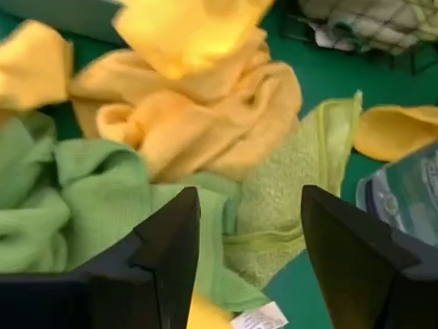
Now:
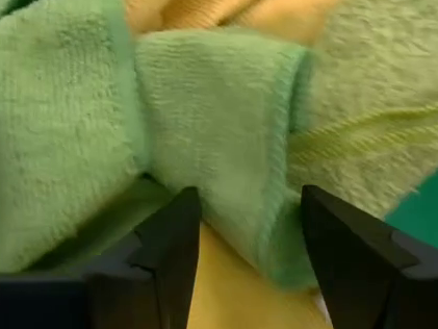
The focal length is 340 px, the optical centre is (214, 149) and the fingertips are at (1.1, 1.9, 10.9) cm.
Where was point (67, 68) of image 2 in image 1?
[119, 205]
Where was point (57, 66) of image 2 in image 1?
[115, 204]
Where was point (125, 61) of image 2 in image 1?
[146, 203]
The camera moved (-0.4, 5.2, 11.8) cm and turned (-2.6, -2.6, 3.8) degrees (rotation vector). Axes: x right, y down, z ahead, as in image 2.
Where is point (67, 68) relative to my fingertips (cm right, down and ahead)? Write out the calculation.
Same point in image 1: (119, 205)
Lens distortion: small
Without the rotation = (119, 205) rotated by (2.6, 2.6, -3.8) degrees = (139, 194)
Shift in y = 194 − 68 = 126 px
Pixels from centre = 194 − 149 = 45 px
Depth = (focal length × move down − pixels from centre × move ahead) ÷ shift = (340 × 5.2 − 45 × 11.8) ÷ 126 = (1768 − 531) ÷ 126 = 1237 ÷ 126 = 9.8 cm
Right of the camera = (x − centre x) × depth ÷ focal length = (67 − 214) × 9.8 ÷ 340 = -4.2 cm
Down from the camera = (y − centre y) × depth ÷ focal length = (68 − 149) × 9.8 ÷ 340 = -2.3 cm
From the fingertips = (right, down, depth) − fingertips = (-4.2, -2.3, 9.8) − (1.1, 1.9, 10.9) = (-5.3, -4.2, -1.1) cm
Between the fingers? no
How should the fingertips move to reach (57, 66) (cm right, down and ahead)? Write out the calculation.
Same point in image 1: (115, 204)
Lens distortion: small
Without the rotation = (115, 204) rotated by (2.6, 2.6, -3.8) degrees = (135, 194)
Shift in y = 194 − 66 = 128 px
Pixels from centre = 194 − 149 = 45 px
Depth = (focal length × move down − pixels from centre × move ahead) ÷ shift = (340 × 5.2 − 45 × 11.8) ÷ 128 = (1768 − 531) ÷ 128 = 1237 ÷ 128 = 9.7 cm
Right of the camera = (x − centre x) × depth ÷ focal length = (57 − 214) × 9.7 ÷ 340 = -4.5 cm
Down from the camera = (y − centre y) × depth ÷ focal length = (66 − 149) × 9.7 ÷ 340 = -2.4 cm
From the fingertips = (right, down, depth) − fingertips = (-4.5, -2.4, 9.7) − (1.1, 1.9, 10.9) = (-5.6, -4.3, -1.2) cm
Between the fingers? no
